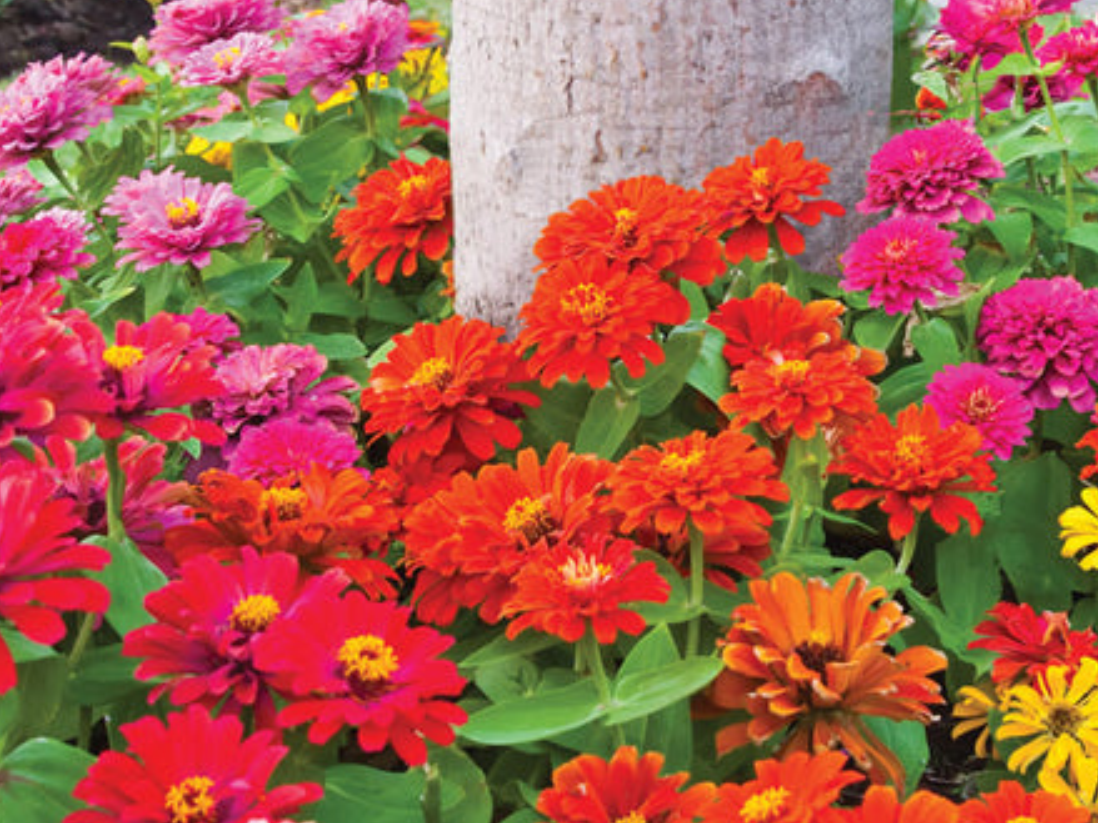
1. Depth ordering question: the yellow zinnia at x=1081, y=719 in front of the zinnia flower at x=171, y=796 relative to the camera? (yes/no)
No
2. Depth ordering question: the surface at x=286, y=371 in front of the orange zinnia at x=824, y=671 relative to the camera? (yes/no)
No
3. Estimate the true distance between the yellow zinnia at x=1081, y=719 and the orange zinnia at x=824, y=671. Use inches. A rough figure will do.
5
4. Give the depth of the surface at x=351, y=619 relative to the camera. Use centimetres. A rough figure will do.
80
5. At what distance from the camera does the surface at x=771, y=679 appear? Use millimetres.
831
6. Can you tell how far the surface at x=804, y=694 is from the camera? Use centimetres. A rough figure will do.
83
